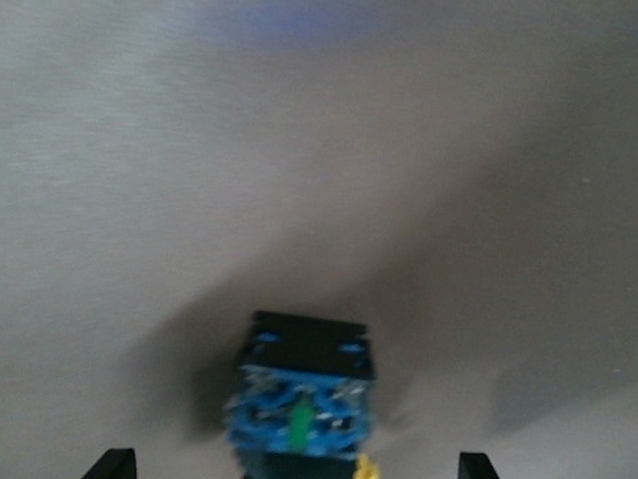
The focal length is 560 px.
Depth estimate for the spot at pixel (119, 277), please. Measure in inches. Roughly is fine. roughly 6 in
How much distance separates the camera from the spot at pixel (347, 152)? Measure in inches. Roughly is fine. roughly 6 in
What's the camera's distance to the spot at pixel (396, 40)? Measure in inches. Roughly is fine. roughly 5 in
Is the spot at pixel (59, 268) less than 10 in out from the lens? yes
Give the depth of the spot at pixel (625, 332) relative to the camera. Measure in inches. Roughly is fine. roughly 6 in
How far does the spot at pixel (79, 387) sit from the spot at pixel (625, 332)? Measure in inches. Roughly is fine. roughly 6 in
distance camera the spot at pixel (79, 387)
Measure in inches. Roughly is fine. roughly 7 in
